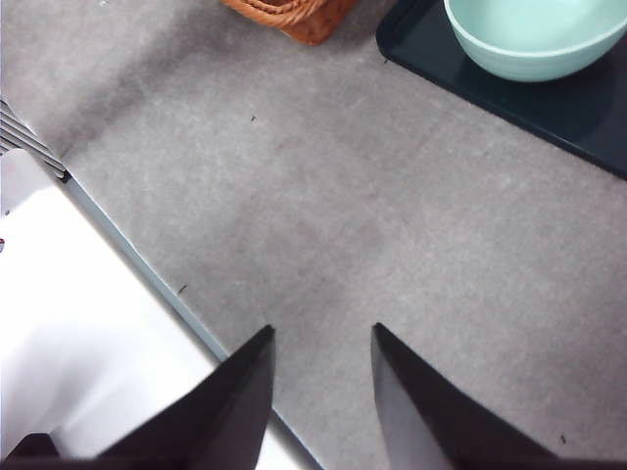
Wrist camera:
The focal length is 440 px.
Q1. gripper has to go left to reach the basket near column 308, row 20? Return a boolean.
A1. True

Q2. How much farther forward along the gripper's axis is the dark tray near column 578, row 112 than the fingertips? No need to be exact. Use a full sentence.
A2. The forward offset of the dark tray near column 578, row 112 from the gripper's fingertips along the approach axis is 20 centimetres.

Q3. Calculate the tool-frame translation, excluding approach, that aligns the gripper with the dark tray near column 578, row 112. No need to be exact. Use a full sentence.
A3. In the gripper's frame, pointing the fingers straight at the dark tray near column 578, row 112 calls for a shift of 17 centimetres right and 4 centimetres up.

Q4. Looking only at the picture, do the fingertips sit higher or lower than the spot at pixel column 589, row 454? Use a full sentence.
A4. In the picture, the fingertips appear higher than the spot at pixel column 589, row 454.

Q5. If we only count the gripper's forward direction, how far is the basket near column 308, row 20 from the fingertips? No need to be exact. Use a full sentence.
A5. Ignoring sideways offset, the basket near column 308, row 20 is ahead of the fingertips along the gripper's pointing direction by 28 centimetres.

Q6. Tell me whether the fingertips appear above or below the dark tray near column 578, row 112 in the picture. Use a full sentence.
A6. In the picture, the fingertips are below the dark tray near column 578, row 112.

